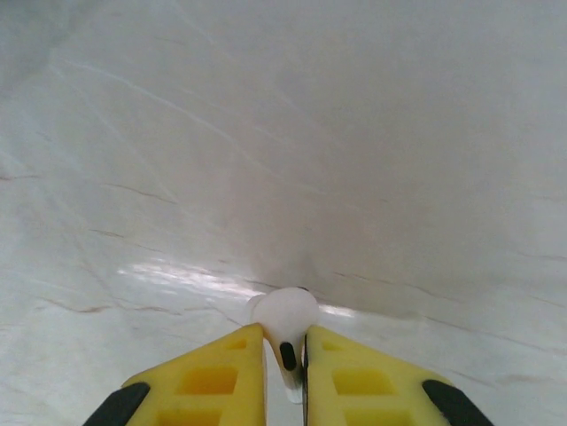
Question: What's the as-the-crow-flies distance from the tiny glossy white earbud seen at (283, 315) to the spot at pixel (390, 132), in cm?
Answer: 6 centimeters or so.

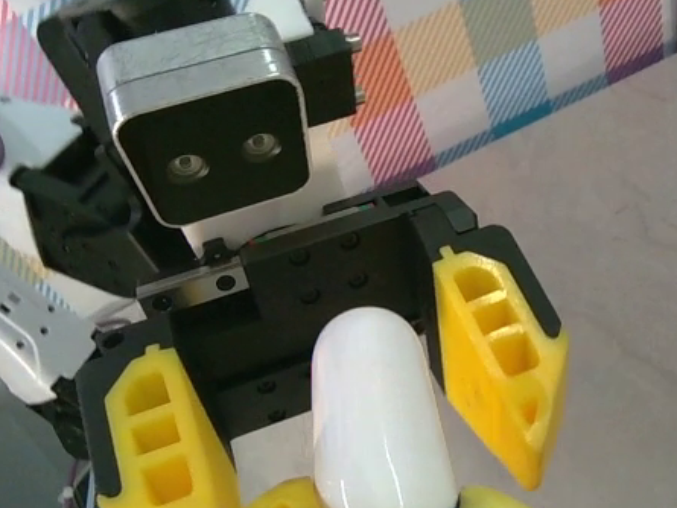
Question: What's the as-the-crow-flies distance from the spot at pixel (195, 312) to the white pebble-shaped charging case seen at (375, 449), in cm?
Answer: 11 centimeters or so.

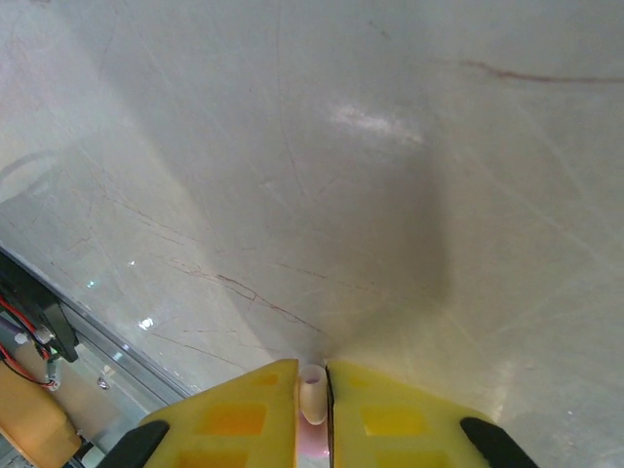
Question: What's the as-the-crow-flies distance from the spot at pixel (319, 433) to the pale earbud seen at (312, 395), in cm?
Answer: 1 centimeter or so.

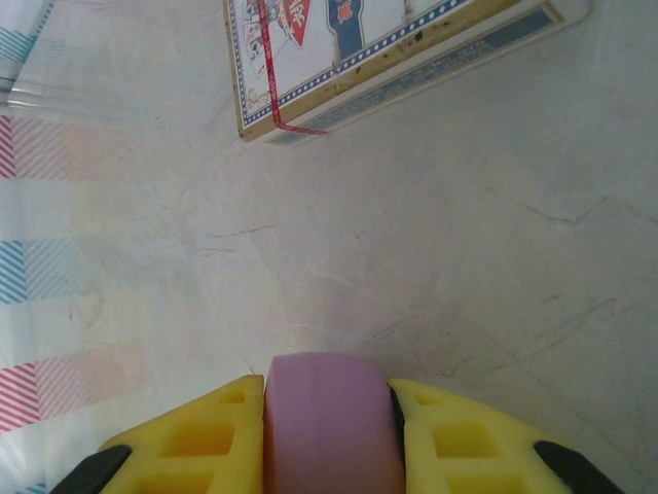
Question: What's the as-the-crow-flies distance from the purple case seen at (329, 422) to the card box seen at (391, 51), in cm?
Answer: 7 centimeters or so.

